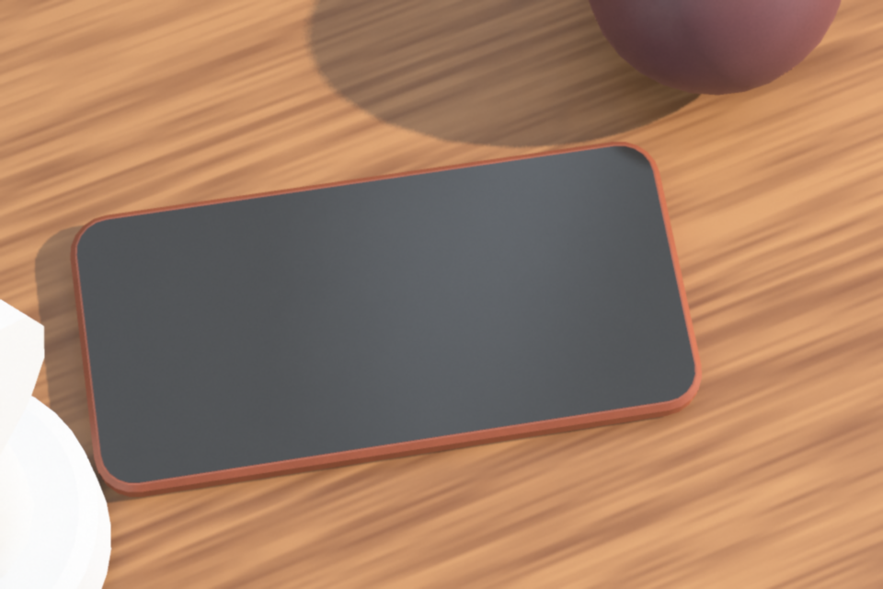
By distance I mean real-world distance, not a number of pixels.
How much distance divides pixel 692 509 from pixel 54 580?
165mm

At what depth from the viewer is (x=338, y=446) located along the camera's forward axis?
1.891 feet

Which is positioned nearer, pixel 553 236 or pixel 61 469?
pixel 61 469

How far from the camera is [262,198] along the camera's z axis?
599 mm

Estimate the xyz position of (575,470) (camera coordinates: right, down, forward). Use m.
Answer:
(0.035, 0.046, 0.584)

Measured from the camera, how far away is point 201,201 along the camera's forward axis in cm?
60.7

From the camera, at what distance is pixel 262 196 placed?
0.600 metres

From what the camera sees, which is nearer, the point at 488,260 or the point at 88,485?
the point at 88,485

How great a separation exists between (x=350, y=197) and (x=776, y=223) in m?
0.116

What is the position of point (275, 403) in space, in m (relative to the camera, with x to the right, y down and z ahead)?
(-0.043, 0.028, 0.580)

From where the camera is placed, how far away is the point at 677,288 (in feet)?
1.946

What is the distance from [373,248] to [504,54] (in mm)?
72

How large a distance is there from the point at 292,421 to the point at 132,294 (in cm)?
5.5

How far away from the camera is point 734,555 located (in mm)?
578

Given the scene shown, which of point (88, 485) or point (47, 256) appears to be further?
point (47, 256)

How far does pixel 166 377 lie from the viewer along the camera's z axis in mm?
581

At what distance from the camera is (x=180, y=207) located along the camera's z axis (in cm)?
59.8
